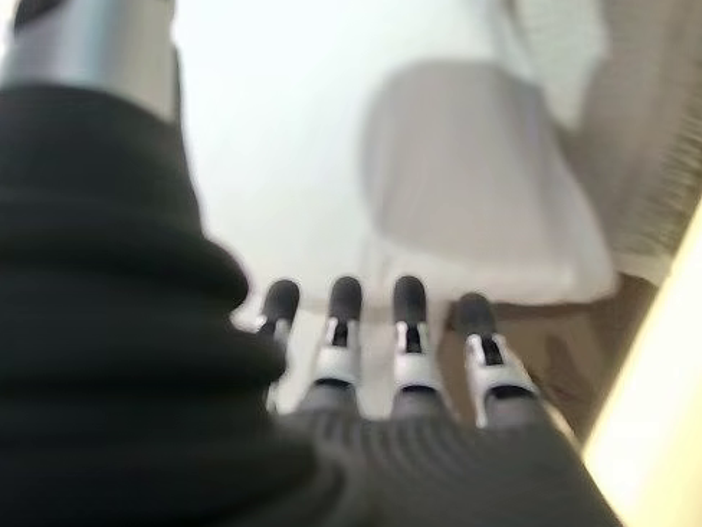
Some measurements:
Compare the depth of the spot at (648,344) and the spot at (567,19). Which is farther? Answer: The spot at (648,344).
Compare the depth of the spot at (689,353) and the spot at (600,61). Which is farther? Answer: The spot at (689,353).
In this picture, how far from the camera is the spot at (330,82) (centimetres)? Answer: Approx. 41.3 cm.
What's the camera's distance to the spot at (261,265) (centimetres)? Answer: Approx. 46.1 cm.
